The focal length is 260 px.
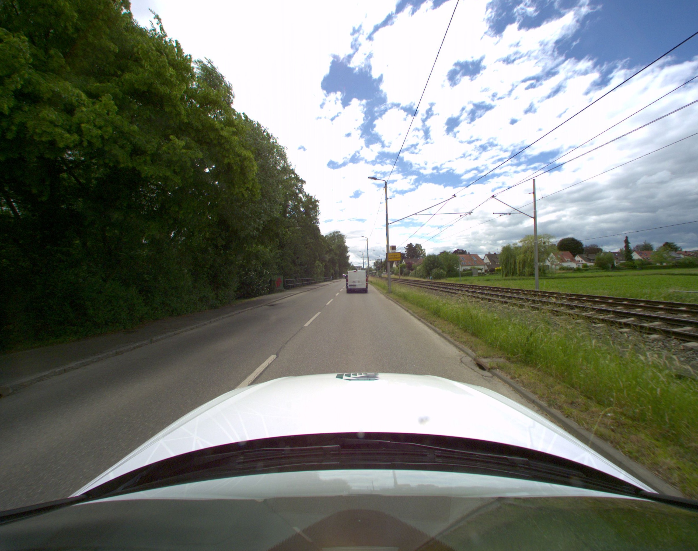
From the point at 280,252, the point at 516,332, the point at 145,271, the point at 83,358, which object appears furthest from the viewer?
the point at 280,252

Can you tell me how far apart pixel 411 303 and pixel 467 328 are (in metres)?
6.16

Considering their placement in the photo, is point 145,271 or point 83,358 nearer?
point 83,358

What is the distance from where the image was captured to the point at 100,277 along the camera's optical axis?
8.06 m

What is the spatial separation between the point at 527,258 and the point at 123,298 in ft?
284

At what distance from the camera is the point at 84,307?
8.16 metres

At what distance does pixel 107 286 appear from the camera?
8296mm

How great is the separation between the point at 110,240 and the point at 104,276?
2.20 metres

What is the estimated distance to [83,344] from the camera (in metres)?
6.63

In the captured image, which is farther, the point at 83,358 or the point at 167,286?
the point at 167,286

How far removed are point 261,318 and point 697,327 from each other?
12.6 meters

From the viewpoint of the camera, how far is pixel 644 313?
27.5ft

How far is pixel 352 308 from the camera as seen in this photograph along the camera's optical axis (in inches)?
466

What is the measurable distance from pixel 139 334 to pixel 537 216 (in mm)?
24484

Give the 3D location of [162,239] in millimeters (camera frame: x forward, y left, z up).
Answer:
(10021, 7347, 1310)

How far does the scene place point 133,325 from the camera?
8840 mm

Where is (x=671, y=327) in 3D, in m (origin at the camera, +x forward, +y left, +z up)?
(6.76, -8.23, -1.36)

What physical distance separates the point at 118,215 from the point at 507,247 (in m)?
89.8

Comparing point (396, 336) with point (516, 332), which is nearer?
point (516, 332)

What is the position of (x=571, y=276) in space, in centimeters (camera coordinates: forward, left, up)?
(7033, -5851, -73)

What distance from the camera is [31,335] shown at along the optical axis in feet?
25.4

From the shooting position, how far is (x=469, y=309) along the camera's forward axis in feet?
22.7

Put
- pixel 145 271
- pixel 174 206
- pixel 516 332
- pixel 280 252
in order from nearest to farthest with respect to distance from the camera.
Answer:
1. pixel 516 332
2. pixel 174 206
3. pixel 145 271
4. pixel 280 252
